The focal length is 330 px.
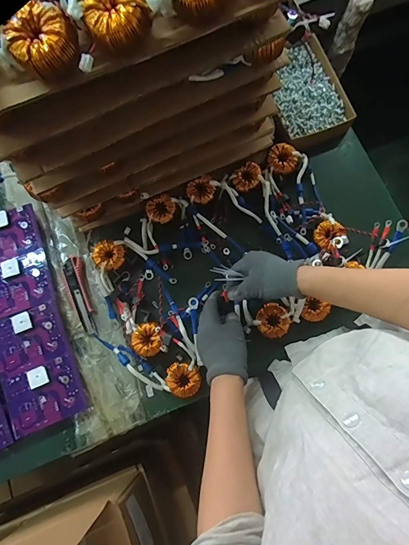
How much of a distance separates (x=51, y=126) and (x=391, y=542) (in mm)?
474

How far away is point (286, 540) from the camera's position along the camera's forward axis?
0.237 meters

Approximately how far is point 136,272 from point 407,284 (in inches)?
17.75

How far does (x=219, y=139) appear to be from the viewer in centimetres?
55.1

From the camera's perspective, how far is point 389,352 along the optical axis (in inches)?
11.92

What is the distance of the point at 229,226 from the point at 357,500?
0.490 meters

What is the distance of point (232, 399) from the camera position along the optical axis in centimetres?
44.7

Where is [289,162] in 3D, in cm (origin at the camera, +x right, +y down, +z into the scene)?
(16.0, -20.8, 62.8)

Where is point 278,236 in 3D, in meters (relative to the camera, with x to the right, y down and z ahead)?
(0.137, -0.067, 0.614)

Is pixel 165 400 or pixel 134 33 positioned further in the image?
pixel 165 400

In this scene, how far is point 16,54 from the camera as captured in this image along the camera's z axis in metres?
0.309

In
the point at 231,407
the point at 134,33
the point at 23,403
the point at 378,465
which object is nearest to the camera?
the point at 378,465

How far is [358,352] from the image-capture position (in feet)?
1.102

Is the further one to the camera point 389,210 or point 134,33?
point 389,210

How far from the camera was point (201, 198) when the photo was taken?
0.626 m

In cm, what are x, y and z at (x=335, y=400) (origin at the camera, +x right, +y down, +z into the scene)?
(12.0, 11.7, 30.5)

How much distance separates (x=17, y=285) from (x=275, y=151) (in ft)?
1.770

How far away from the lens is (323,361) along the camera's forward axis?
1.200 ft

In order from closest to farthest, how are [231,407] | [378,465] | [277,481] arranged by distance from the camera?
[378,465] < [277,481] < [231,407]

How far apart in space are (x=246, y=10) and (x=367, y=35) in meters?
1.295

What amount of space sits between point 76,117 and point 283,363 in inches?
17.63

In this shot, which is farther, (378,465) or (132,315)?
(132,315)

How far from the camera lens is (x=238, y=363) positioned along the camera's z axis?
1.546ft
